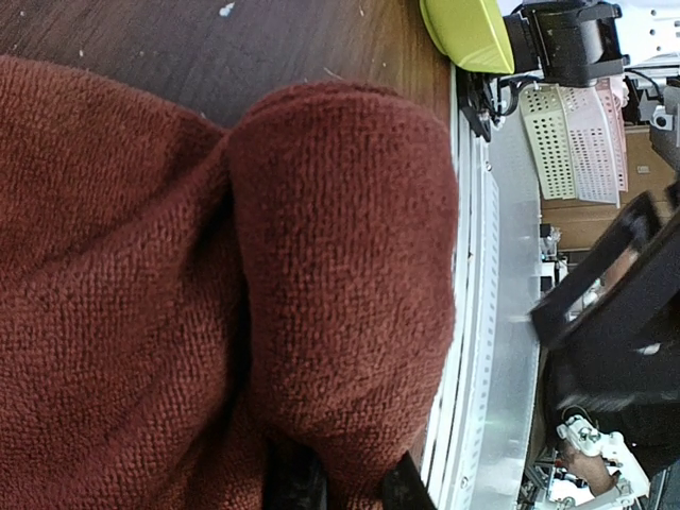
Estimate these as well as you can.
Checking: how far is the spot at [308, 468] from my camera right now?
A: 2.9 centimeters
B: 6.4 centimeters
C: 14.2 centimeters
B
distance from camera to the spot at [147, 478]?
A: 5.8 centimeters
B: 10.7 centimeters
A
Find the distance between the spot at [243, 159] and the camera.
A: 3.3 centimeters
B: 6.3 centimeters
B
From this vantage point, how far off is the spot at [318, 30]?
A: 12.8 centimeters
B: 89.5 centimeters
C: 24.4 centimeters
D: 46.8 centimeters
A
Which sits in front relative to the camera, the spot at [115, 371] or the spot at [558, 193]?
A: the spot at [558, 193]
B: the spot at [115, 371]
B
